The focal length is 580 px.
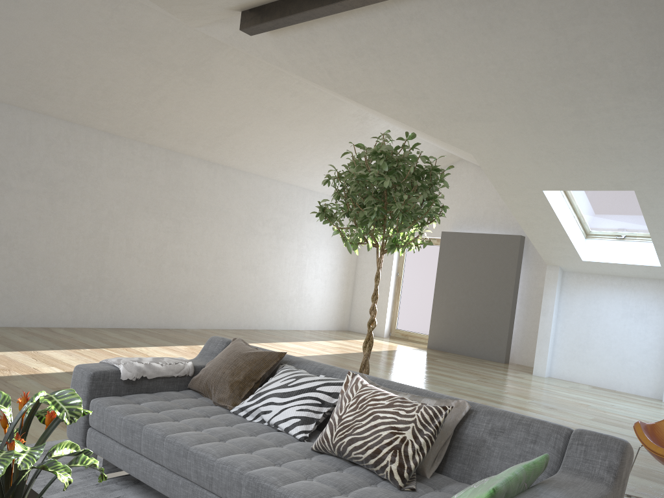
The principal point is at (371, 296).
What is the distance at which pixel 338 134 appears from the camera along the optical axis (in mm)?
9295

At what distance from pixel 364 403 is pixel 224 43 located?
575cm

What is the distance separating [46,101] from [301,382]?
6.41 metres

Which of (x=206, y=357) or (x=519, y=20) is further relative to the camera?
(x=519, y=20)

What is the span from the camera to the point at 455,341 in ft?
34.9

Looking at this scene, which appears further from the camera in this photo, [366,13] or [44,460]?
[366,13]

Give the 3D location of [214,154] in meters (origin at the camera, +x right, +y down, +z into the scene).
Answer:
(-2.52, -2.28, 9.23)

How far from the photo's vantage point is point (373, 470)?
2.22 meters

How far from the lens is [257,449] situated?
240 centimetres

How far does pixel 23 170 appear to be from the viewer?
24.0 ft

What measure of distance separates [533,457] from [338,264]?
10.1m

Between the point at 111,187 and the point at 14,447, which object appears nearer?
the point at 14,447

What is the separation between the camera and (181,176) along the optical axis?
9.06 m

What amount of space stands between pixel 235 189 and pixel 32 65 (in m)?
3.79

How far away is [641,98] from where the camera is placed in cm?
503

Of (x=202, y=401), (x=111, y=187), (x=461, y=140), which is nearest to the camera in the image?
(x=202, y=401)

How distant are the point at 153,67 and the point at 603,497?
692 centimetres

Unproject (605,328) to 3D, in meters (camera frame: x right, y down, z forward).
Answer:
(3.45, 0.47, 8.47)

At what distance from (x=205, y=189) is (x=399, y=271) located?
14.6ft

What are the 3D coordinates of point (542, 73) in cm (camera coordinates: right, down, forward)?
(153, -200, 517)

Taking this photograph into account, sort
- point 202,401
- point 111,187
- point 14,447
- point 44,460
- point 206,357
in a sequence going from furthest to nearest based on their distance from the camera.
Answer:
point 111,187 → point 206,357 → point 202,401 → point 44,460 → point 14,447

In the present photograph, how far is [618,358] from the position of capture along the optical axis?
8.34 m

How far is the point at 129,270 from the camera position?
8.57m
